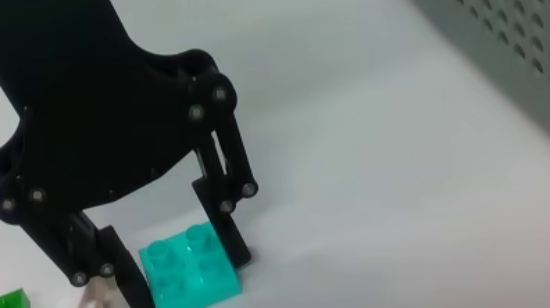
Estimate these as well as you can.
The teal block at pixel (192, 276) appears at a camera distance of 12.4 inches.
The teal block at pixel (192, 276) is roughly 1.2 inches across.
